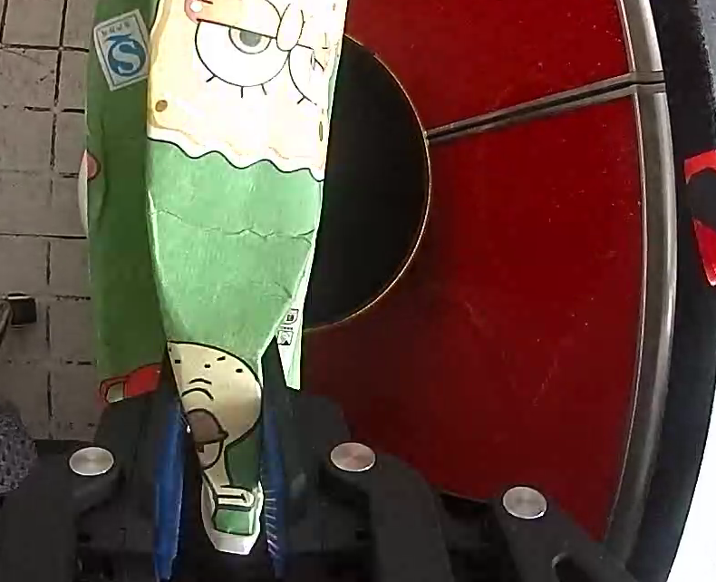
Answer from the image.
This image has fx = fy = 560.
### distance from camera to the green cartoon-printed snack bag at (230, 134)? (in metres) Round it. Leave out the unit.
0.10

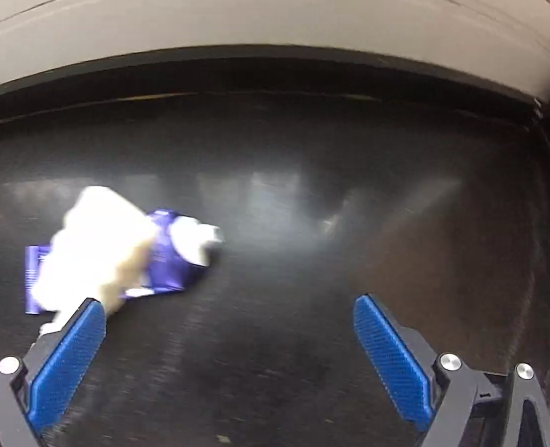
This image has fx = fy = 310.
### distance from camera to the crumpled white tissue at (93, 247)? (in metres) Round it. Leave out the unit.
0.16

